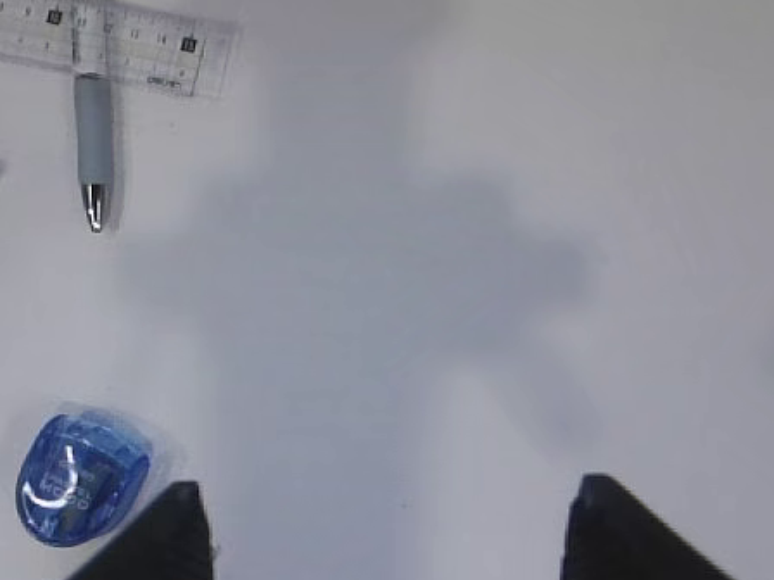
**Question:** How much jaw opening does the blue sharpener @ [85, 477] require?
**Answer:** 3.9 centimetres

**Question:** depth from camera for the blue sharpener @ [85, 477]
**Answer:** 28.3 centimetres

